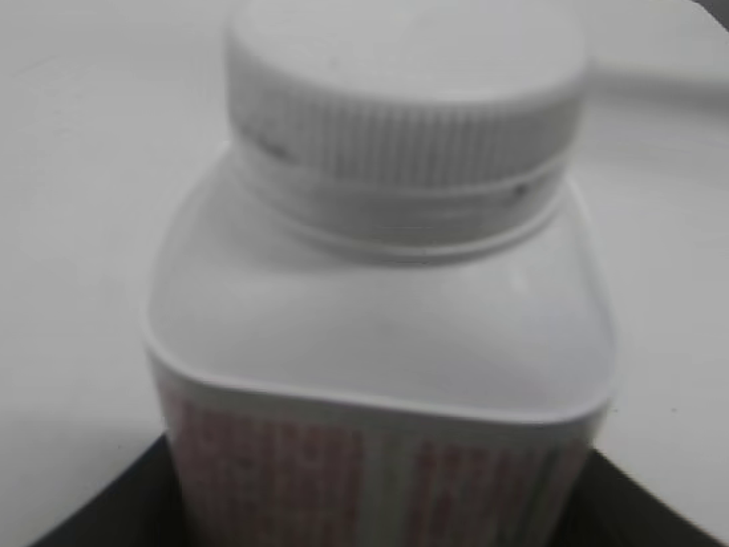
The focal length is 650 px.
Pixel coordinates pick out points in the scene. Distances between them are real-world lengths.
point-to-point distance the spot at pixel [636, 247]–the spot at pixel [695, 126]: 10.6 centimeters
closer: the spot at pixel [693, 299] or the spot at pixel [32, 414]: The spot at pixel [32, 414]
lens-to-spot at pixel [126, 53] distance: 30.3 centimeters
viewer distance to the spot at pixel [695, 126]: 29.5 centimeters
sensor-to-spot at pixel [636, 247] distance: 22.4 centimeters
